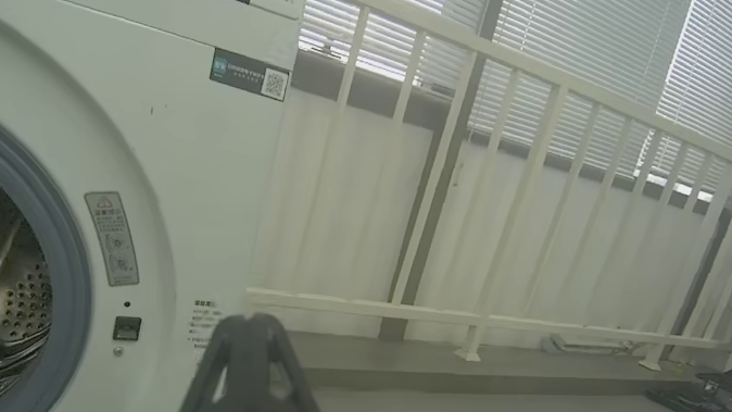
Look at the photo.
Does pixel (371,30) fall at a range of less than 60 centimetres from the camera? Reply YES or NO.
NO
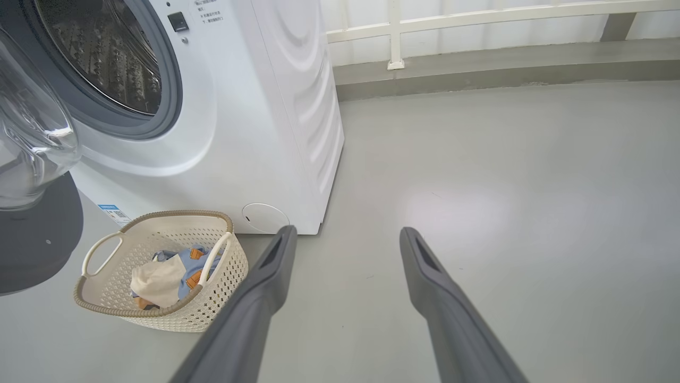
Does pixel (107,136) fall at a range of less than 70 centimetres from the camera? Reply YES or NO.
YES
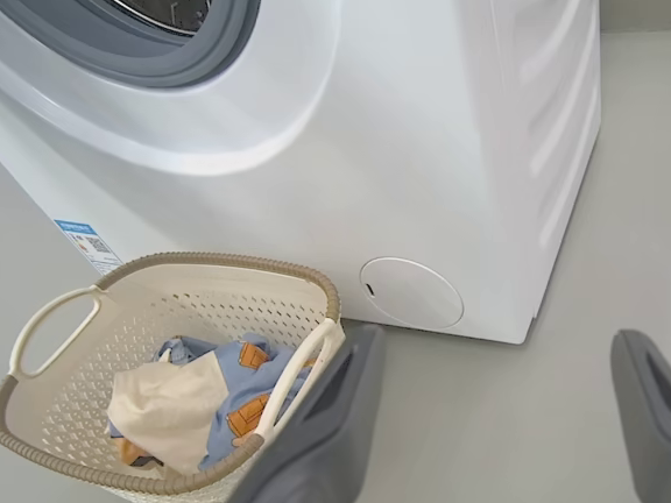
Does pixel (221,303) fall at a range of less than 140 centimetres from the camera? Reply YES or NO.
YES
